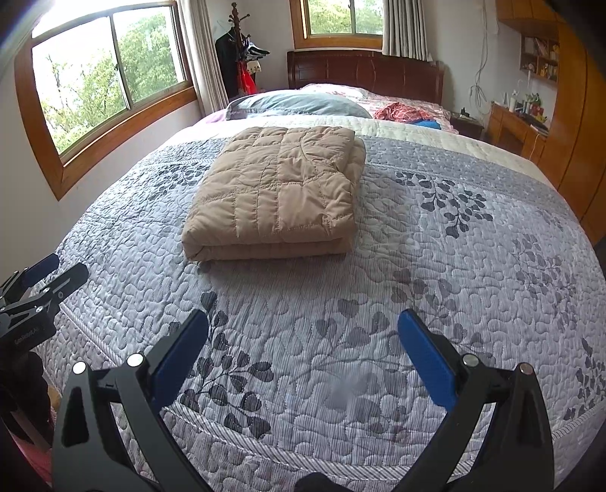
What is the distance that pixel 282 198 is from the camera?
272mm

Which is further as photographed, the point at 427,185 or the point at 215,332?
the point at 427,185

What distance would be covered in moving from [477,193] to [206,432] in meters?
0.558

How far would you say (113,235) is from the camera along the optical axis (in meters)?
0.370

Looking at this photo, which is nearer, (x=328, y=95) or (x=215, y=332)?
(x=215, y=332)

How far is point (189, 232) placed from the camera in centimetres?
25.8

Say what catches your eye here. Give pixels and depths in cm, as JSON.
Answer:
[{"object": "bed", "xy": [435, 265], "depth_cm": 26.0}]

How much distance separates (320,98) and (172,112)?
4.134 feet

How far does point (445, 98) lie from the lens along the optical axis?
6.311 feet

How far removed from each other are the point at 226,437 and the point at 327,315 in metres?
0.164

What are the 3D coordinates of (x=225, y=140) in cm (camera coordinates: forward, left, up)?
(63.2, 24.4, 33.4)

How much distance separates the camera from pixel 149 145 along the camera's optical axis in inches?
50.29

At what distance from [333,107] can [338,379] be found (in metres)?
1.095

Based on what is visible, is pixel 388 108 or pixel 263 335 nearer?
pixel 263 335

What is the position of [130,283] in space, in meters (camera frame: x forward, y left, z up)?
(0.281, 0.267, -0.053)

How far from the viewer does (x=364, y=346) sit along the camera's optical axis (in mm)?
208

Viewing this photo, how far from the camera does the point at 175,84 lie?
1392mm

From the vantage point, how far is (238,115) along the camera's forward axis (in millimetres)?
1047
